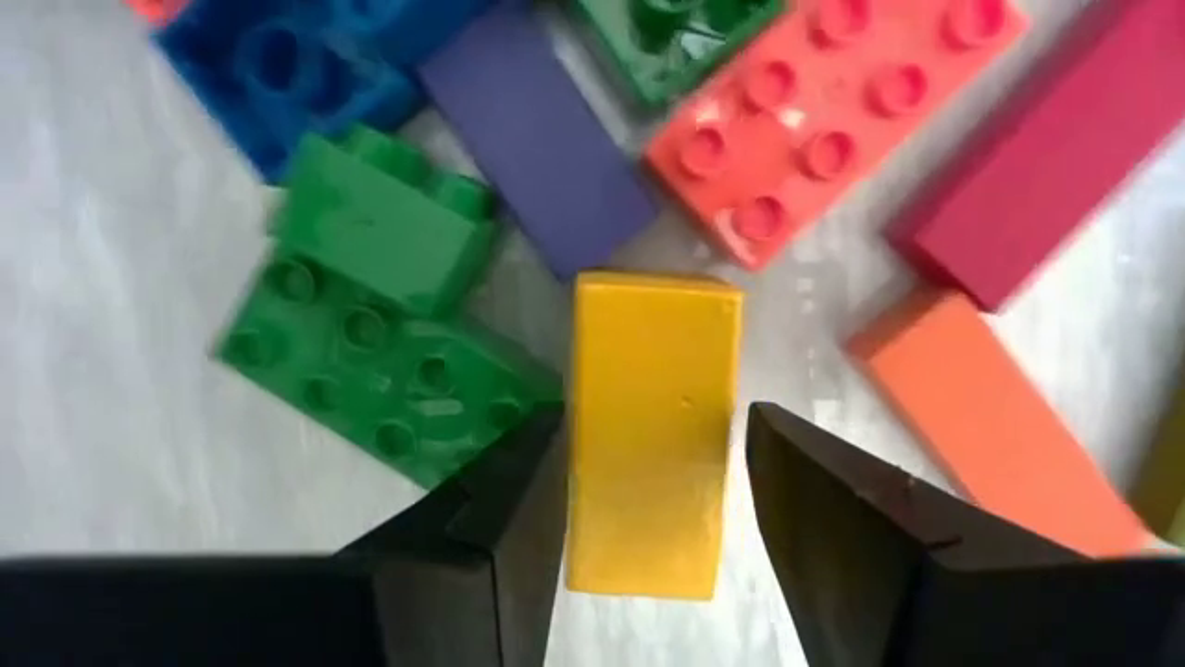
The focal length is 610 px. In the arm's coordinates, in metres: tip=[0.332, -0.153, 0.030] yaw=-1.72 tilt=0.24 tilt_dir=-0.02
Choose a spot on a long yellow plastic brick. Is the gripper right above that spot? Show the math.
Long yellow plastic brick: at (648, 430)
Spot straight below the gripper: (649, 437)
Error right in the picture ≈ 0.000 m
Error up in the picture ≈ 0.001 m
Picture right, in the arm's axes = (cos(yaw), sin(yaw)) = (cos(-1.72), sin(-1.72)) = (-0.149, -0.989)
Picture up, in the arm's axes = (-sin(yaw), cos(yaw)) = (0.989, -0.149)
Move = error right × picture right + error up × picture up = 0.000 × (-0.149, -0.989) + 0.001 × (0.989, -0.149) = (0.001, 0.000) m
New position = tip + move = (0.332, -0.153) + (0.001, 0.000) = (0.333, -0.153) m
Distance to move = √(0.001² + 0.000²) = 0.001 m
Lined up (within 0.02 m)? 0.001 < 0.02, so yes
